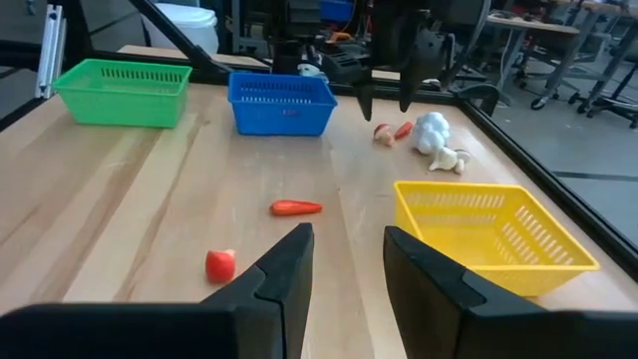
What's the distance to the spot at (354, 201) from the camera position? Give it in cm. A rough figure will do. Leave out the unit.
38
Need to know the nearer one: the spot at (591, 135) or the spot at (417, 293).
spot at (417, 293)
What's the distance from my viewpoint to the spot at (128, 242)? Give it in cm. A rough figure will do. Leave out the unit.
29
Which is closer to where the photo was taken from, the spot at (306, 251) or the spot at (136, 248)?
spot at (306, 251)
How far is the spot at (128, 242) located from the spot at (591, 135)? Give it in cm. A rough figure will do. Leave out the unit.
367
